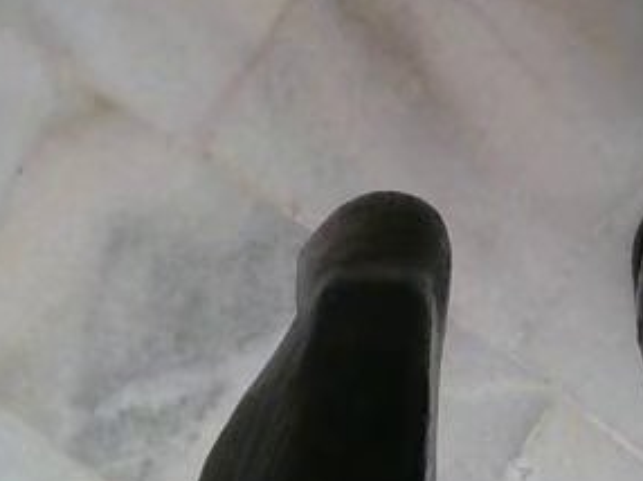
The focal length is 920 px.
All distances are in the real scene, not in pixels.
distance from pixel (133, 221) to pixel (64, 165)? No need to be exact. About 70 millimetres apart.
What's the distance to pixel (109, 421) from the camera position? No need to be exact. I'd say 740 millimetres.
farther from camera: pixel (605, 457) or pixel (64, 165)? Pixel (64, 165), it's more distant.
